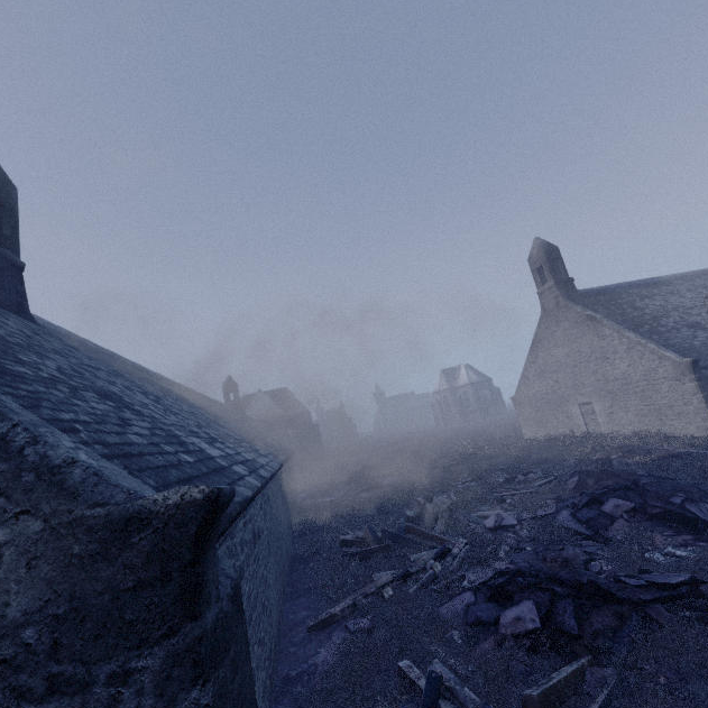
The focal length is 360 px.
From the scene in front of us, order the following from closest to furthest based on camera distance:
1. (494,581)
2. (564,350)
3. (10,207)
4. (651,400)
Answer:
1. (494,581)
2. (10,207)
3. (651,400)
4. (564,350)

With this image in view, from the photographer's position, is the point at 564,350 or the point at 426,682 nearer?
the point at 426,682

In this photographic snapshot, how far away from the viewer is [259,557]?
614 centimetres

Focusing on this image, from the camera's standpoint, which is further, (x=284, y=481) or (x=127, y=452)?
(x=284, y=481)

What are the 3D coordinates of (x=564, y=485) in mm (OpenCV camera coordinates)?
(6600, 4127, 11218)

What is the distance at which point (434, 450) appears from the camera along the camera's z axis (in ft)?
111

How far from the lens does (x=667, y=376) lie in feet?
54.3

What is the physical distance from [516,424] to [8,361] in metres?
45.4

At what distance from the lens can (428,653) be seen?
16.2 feet

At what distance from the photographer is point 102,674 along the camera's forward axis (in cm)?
185

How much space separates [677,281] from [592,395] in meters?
11.1

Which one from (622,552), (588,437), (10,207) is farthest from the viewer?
(588,437)

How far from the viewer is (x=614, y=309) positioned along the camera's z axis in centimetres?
2106

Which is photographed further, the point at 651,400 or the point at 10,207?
the point at 651,400

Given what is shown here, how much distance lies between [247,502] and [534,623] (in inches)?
160

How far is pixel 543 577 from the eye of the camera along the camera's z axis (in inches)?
217

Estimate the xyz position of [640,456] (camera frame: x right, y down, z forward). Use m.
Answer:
(10.11, 3.63, 12.68)

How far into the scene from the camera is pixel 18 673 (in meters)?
1.82

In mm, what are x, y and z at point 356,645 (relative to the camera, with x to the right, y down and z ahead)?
(34, 4402, 5378)

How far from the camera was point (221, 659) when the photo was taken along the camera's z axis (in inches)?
85.5

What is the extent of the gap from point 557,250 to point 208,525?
26.6m

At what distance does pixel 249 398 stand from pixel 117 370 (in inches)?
1836

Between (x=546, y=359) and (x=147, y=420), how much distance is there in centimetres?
2475
